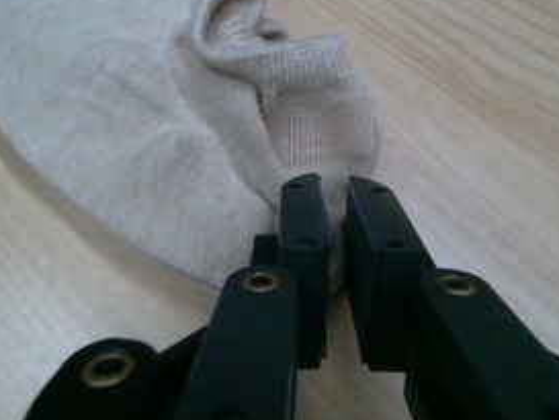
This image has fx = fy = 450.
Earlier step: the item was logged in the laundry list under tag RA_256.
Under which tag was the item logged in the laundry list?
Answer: The item was logged under tag RA_256.
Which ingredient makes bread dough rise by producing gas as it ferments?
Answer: Yeast
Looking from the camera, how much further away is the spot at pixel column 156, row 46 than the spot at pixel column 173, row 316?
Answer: Approximately 2.1 centimetres
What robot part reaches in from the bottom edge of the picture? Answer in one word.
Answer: Gripper
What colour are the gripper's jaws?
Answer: Black
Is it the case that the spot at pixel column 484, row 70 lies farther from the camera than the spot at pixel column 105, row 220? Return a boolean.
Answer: True
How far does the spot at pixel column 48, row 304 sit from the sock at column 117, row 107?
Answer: Approximately 5.2 centimetres
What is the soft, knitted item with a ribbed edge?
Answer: It is a sock.
